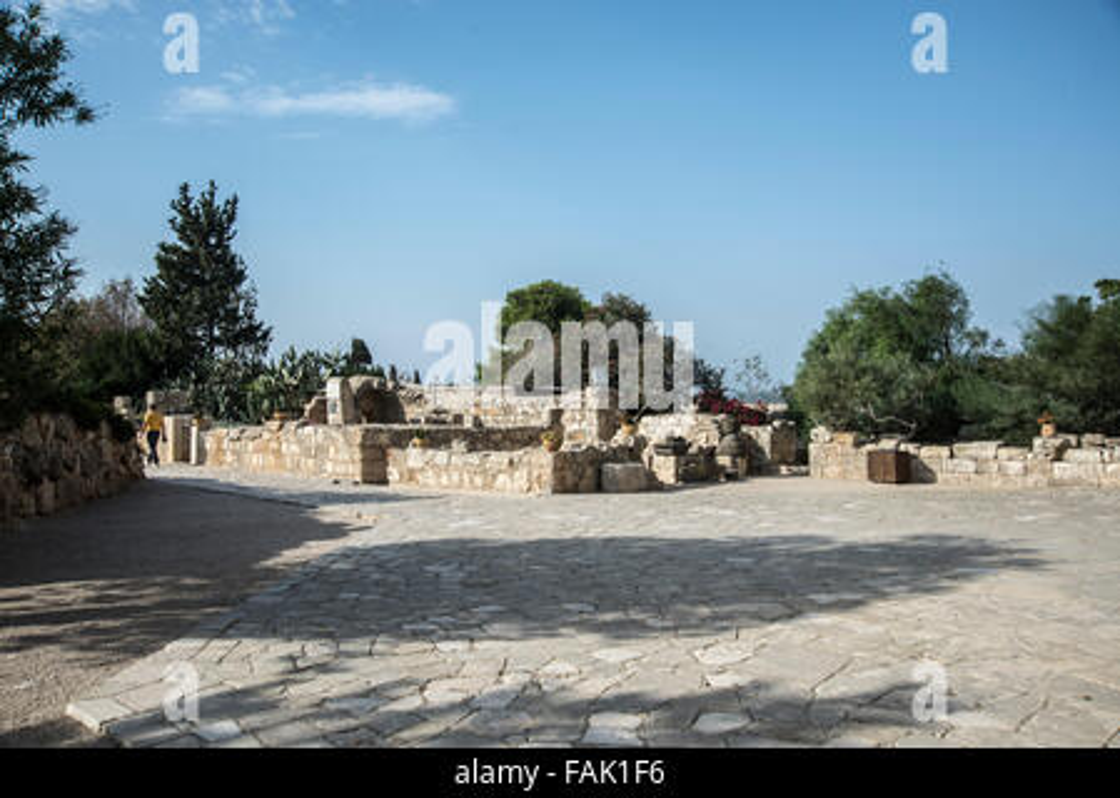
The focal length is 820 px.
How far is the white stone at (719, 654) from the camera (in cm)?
441.4
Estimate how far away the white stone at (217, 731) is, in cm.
342.1
